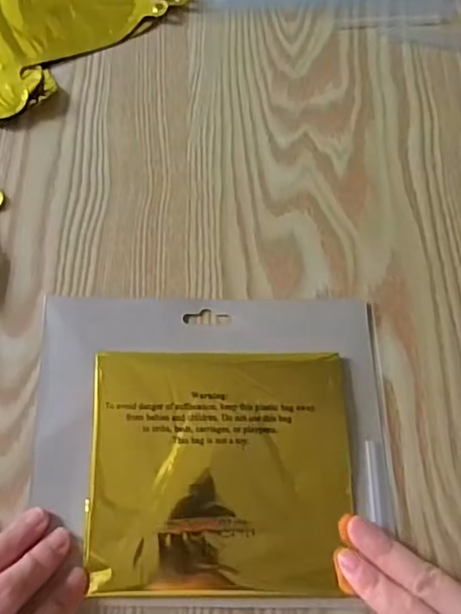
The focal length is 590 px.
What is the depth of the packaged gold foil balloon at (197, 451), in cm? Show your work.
Edge pixels: (32, 455), (388, 457)
Real span ~ 19.8 cm
Span in the image = sqrt((388 - 32)**2 + (457 - 455)**2) = 356 px
Depth = focal length * real span / span in the image = 590 * 19.8 / 356 = 32.8 cm
